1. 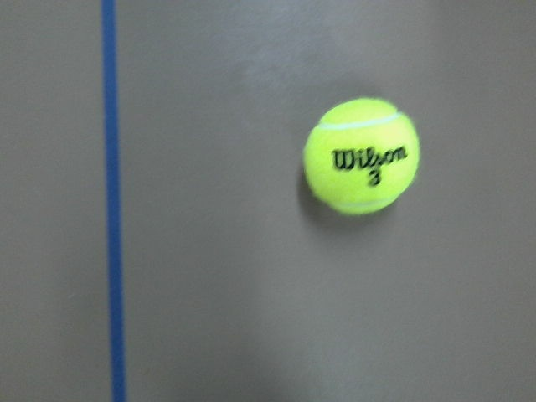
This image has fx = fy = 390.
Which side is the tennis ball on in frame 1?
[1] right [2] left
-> 1
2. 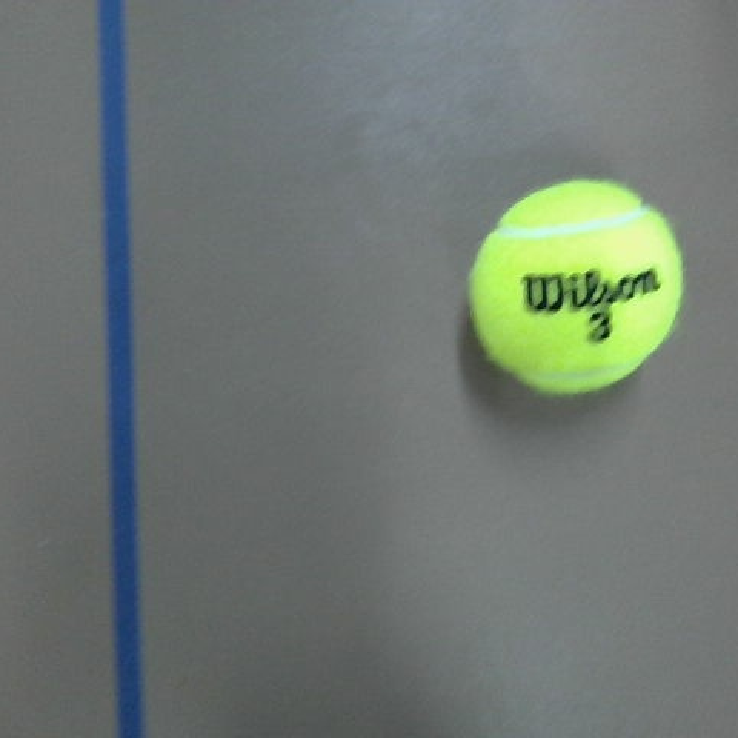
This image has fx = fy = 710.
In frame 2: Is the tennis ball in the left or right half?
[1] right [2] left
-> 1
